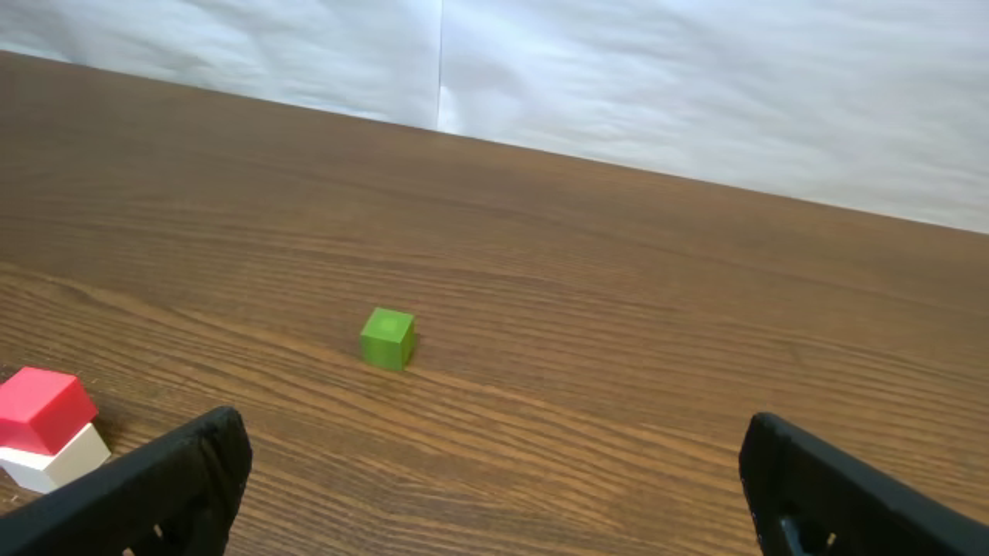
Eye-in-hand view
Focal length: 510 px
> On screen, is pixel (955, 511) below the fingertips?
Yes.
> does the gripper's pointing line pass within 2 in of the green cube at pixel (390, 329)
No.
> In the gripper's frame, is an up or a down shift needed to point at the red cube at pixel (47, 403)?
Down.
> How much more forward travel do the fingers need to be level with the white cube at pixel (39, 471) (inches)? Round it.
3 in.
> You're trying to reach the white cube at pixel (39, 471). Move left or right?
Left.
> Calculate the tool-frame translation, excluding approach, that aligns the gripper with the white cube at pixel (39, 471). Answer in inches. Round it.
Left: 8 in, down: 4 in.
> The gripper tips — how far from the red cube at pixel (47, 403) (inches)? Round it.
9 in.
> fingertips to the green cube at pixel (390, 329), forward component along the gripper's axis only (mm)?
194 mm.
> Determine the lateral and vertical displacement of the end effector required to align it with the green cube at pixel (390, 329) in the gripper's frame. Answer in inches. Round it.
Left: 3 in, down: 4 in.
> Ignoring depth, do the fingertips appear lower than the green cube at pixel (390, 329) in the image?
Yes.
